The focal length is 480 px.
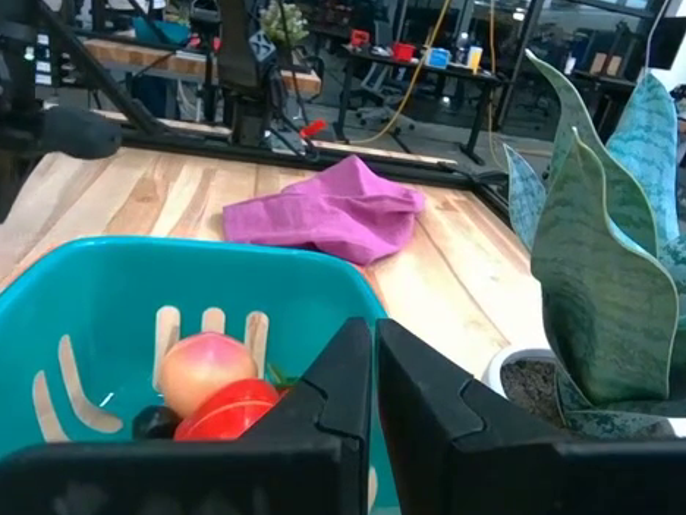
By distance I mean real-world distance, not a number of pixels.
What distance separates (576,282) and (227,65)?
592 mm

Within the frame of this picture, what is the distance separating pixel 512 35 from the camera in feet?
13.25

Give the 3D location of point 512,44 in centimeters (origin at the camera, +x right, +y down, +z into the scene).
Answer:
(144.4, -181.5, 406.8)

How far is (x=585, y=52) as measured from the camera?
12.770 ft

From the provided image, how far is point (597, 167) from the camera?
118mm

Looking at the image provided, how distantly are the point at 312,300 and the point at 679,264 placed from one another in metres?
0.19

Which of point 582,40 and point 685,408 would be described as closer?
point 685,408

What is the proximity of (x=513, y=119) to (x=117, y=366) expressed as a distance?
16.122 ft

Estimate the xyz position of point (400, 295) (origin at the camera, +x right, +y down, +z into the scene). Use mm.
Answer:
(54, 35, 450)

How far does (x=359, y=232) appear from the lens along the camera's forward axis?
0.50m

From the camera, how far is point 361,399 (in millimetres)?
69

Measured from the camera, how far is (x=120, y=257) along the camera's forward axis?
0.27 metres

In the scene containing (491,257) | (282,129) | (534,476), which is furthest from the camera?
(282,129)

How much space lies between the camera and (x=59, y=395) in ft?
0.75

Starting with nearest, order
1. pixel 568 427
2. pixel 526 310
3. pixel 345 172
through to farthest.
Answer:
pixel 568 427 → pixel 526 310 → pixel 345 172

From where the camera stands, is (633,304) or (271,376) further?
(271,376)

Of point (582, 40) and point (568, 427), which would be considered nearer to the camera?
point (568, 427)

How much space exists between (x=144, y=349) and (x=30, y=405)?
3.54 inches

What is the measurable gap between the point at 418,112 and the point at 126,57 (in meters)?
3.22

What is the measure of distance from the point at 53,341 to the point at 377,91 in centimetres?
432.7

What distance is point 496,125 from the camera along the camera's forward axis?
4495 mm

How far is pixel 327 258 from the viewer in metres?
0.29

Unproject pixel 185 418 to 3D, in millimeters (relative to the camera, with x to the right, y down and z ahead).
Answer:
(-80, 82, 243)
